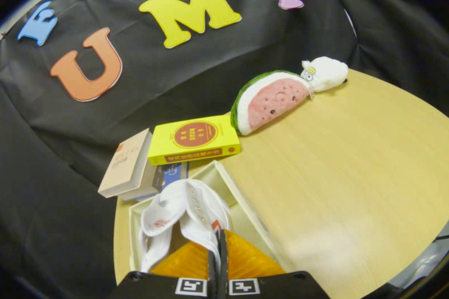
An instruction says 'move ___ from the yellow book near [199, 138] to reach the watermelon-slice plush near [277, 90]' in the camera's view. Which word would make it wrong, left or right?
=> Left.
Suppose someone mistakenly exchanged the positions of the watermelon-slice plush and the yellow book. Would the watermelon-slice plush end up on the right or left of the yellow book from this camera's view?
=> Left.
